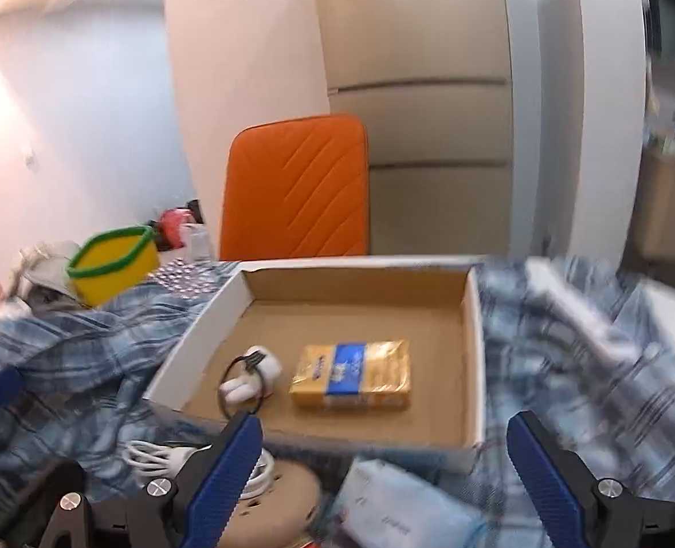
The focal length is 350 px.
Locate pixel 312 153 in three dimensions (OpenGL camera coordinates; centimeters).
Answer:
(-5.0, 21.8, -61.2)

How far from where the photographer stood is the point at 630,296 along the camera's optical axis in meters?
0.269

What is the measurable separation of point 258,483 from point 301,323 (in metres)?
0.186

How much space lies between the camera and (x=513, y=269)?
1.246 ft

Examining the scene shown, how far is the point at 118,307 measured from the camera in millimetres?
383

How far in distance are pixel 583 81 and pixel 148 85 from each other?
3.302 meters

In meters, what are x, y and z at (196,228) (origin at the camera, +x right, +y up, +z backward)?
(-1.058, 0.358, -2.486)

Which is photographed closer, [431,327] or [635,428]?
[635,428]

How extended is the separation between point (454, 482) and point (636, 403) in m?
0.139

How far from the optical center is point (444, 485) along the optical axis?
169mm

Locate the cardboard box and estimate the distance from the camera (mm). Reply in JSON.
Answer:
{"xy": [474, 334], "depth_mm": 238}

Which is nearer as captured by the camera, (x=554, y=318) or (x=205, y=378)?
(x=554, y=318)

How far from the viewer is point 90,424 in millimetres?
247

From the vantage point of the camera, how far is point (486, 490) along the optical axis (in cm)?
16.2

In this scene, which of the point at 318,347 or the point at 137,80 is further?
the point at 137,80

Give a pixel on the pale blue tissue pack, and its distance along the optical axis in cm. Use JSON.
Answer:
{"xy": [408, 511], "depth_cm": 13.9}

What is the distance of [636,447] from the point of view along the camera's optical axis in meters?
0.147

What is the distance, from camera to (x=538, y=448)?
76mm

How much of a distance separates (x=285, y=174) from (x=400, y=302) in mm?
419
